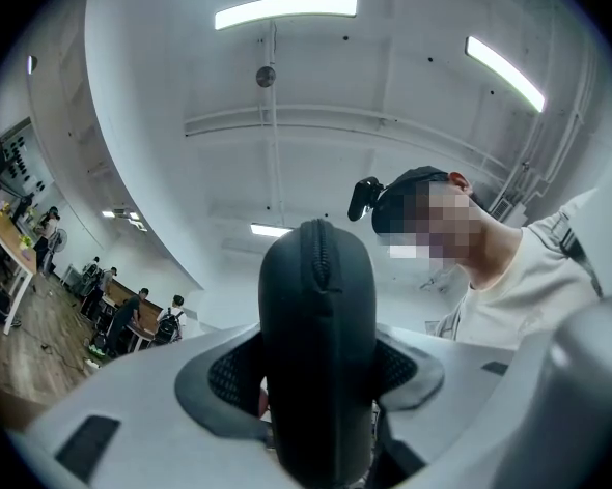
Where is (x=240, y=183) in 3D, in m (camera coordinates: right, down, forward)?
(-1.156, -1.065, 2.543)

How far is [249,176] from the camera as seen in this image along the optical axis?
242.0cm

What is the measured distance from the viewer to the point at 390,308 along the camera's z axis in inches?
114.79

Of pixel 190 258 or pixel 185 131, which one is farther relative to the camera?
pixel 190 258

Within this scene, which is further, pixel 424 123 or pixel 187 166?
pixel 187 166

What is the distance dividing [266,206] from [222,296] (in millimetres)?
2109

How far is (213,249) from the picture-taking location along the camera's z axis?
3.174 meters

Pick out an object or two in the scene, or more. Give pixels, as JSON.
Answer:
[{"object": "case", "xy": [318, 357]}]

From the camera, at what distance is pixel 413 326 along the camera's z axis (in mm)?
2614

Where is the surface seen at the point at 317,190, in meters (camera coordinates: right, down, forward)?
(0.186, -0.866, 2.401)

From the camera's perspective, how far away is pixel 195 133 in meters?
1.817

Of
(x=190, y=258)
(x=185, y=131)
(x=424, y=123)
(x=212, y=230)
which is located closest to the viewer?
(x=424, y=123)

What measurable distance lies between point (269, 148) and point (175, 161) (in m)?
1.473

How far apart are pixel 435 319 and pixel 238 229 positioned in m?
4.788

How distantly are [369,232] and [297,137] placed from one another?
2.000 m

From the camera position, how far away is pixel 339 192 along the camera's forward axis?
2362 mm

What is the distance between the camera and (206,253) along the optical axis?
2.986 meters

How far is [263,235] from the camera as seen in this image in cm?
320.7
